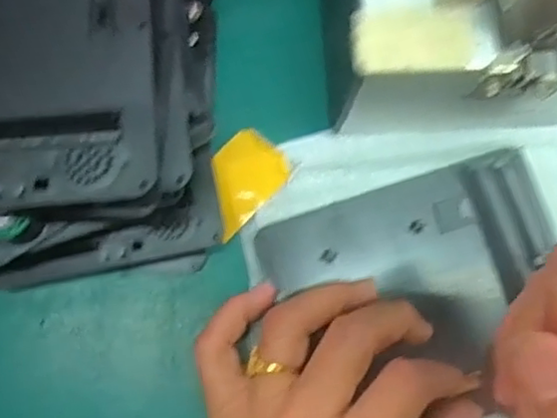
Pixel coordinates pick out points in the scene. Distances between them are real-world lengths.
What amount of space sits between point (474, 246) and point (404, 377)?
0.085m

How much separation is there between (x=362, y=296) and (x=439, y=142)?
0.084m

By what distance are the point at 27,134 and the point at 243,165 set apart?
0.114m

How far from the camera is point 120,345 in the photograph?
0.292m

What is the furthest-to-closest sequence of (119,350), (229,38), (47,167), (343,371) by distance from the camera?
(229,38), (119,350), (343,371), (47,167)

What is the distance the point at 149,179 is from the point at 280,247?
0.100m

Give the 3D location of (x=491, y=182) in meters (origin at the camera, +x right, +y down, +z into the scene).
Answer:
(0.097, -0.012, 0.296)

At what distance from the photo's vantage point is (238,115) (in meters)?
0.320

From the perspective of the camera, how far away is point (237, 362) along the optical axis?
27.0 centimetres

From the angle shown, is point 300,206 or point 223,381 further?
point 300,206

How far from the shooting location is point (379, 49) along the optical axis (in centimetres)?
23.5

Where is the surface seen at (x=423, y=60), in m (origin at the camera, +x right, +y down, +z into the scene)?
(0.053, -0.054, 0.234)

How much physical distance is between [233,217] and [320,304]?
0.212ft

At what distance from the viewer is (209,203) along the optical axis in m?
0.276

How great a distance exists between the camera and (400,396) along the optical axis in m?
0.241

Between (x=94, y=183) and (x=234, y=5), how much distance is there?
0.154m

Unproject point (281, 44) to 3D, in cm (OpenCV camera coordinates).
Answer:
(0.1, -8.7, 33.9)

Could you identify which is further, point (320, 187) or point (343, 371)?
point (320, 187)

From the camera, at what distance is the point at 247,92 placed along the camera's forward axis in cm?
32.6

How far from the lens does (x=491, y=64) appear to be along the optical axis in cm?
23.8

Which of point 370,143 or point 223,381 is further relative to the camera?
point 370,143

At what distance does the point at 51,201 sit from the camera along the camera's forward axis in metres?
0.210

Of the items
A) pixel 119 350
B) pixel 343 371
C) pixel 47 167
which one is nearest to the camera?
pixel 47 167
